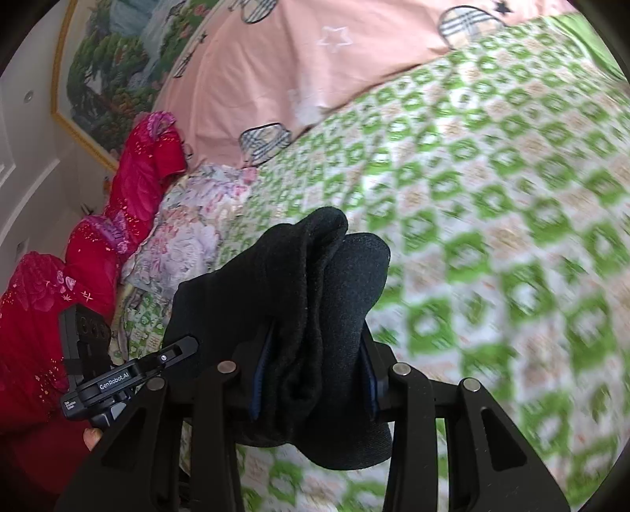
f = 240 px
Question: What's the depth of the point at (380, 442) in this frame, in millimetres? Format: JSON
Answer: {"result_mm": 78}

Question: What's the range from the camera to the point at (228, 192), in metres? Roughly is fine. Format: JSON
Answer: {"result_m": 0.61}

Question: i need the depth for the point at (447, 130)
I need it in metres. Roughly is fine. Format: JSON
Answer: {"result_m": 0.26}

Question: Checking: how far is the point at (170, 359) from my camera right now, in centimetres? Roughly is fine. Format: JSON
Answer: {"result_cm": 19}

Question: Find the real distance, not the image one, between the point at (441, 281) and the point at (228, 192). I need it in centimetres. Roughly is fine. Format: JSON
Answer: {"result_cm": 58}

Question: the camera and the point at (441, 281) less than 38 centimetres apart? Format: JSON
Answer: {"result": true}

